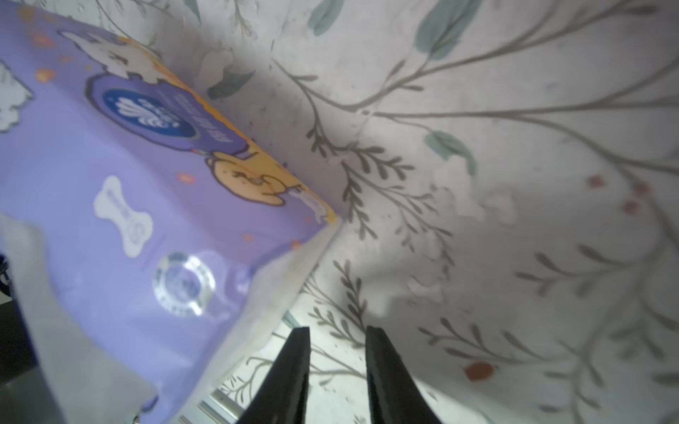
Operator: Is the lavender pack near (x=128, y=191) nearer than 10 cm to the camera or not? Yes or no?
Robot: yes
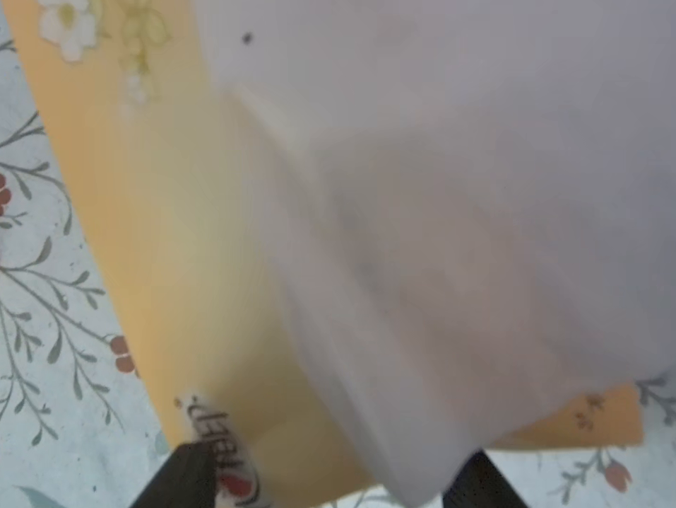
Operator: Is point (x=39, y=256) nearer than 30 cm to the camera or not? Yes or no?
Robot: yes
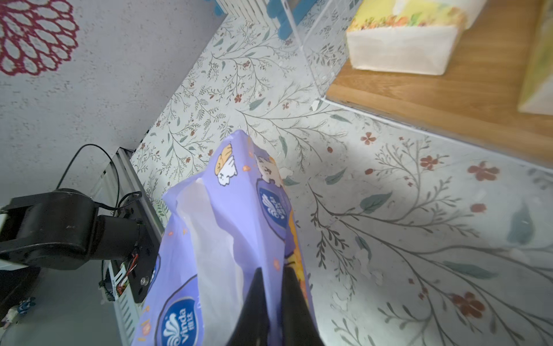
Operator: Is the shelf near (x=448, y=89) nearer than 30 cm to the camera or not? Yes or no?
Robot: yes
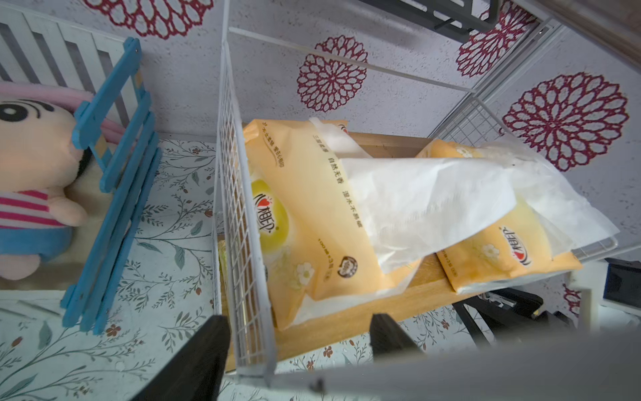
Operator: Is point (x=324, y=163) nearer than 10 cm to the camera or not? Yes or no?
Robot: no
